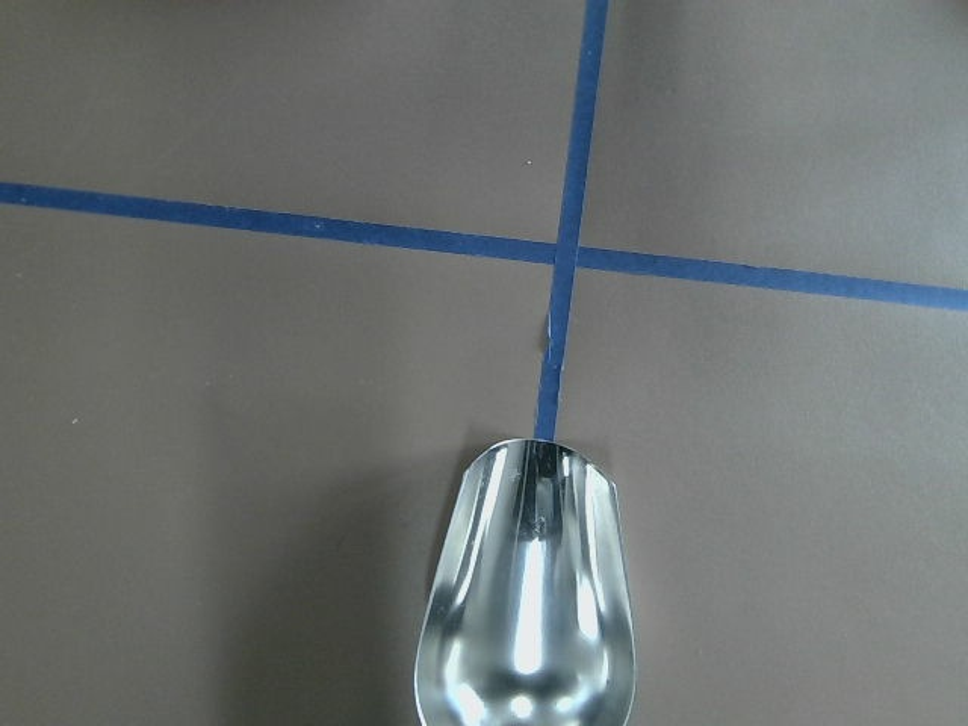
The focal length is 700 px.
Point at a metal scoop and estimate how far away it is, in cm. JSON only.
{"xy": [525, 639], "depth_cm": 31.8}
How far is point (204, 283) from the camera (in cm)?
33.3
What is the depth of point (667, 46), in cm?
32.9
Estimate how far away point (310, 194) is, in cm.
33.1
